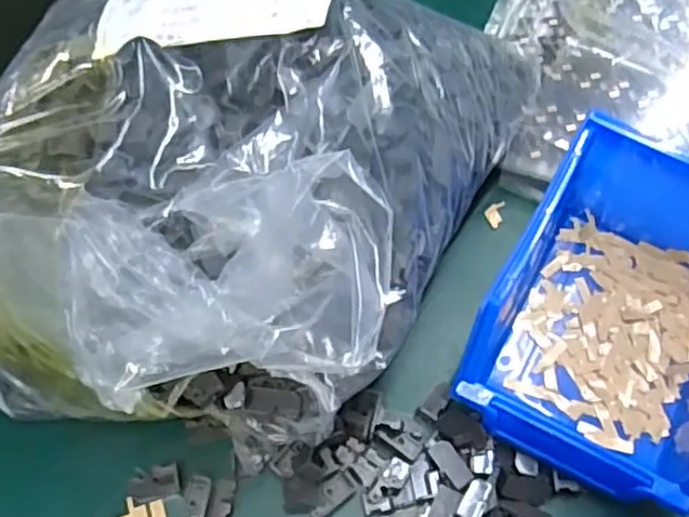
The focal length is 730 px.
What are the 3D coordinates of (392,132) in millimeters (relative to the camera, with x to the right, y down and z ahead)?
(19, -49, 280)

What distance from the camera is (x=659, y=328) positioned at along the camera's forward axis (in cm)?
34.2

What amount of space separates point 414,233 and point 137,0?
15.0cm

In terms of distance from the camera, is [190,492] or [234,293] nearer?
[234,293]

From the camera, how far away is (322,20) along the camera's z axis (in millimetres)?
271

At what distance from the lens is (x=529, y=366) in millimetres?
333

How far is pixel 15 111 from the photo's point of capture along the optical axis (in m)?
0.295

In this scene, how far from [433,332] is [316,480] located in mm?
90

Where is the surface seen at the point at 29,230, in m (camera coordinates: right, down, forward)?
(-0.110, -0.010, 0.263)

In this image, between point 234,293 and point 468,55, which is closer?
point 234,293

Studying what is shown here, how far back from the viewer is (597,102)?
400 mm

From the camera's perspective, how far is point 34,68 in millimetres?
311

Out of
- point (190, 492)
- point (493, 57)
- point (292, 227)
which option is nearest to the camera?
point (292, 227)

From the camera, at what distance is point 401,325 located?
27.4cm

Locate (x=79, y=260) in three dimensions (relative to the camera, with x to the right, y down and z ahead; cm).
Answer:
(-8.5, 0.1, 24.2)

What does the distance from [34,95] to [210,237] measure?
0.338ft

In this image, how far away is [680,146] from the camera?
0.380 m

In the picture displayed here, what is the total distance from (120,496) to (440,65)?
0.230 meters

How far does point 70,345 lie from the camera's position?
230mm

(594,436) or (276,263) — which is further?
(594,436)

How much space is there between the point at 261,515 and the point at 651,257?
227mm

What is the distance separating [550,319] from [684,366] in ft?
0.214

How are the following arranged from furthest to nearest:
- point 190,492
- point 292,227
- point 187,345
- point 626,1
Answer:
point 626,1
point 190,492
point 292,227
point 187,345
